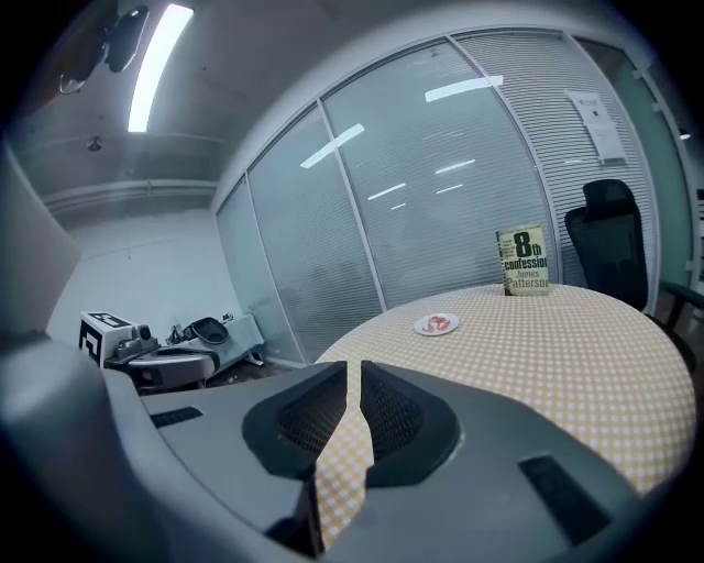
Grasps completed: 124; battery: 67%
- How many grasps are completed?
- 124 grasps have been completed.
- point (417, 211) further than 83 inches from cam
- Nope
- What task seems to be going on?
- A gripper seems to be reaching toward a table, perhaps to pick up or move something on it.
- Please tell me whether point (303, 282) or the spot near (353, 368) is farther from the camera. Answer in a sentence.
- I think point (303, 282).
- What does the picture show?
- A fisheye view past a gripper shows a round table with a standing book and a small plate, in an office with glass partitions and a black chair.
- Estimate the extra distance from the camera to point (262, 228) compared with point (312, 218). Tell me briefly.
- Around 12.4 inches, I think.
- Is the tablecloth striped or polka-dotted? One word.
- Checkered
